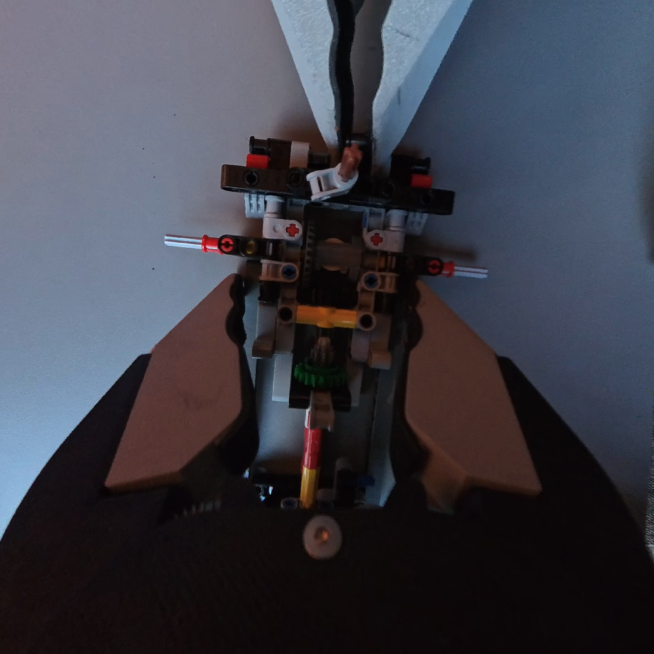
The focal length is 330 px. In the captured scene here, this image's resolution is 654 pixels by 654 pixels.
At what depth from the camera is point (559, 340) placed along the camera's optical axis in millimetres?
157

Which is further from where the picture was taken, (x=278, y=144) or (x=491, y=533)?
(x=278, y=144)

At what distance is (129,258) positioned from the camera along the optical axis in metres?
0.149

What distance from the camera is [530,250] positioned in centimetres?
14.9

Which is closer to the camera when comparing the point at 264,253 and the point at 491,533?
the point at 491,533

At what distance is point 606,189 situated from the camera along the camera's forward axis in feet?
0.473

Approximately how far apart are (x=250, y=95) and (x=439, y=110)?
8.3 centimetres

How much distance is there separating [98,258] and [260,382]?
9.5 centimetres

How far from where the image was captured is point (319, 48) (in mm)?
95

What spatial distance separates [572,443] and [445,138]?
0.422 feet

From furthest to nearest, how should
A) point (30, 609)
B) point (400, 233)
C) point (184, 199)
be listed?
point (184, 199) > point (400, 233) > point (30, 609)

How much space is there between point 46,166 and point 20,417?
121mm

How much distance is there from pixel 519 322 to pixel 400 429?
4.51 inches

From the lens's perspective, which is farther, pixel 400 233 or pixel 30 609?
pixel 400 233

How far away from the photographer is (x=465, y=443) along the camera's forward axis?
69 mm

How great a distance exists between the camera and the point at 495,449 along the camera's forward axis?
0.068 meters

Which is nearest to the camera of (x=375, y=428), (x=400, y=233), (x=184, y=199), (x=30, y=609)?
(x=30, y=609)

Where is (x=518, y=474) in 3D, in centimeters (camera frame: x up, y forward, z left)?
(-2.8, 6.4, -3.7)

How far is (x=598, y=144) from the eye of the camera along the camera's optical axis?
5.52 inches

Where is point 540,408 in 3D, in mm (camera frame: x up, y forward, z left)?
(-19, 76, -49)

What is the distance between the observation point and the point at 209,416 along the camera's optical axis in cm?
7.4

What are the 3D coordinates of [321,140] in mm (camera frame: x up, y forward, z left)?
(83, 140, 3)

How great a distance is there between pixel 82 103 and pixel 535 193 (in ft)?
0.670
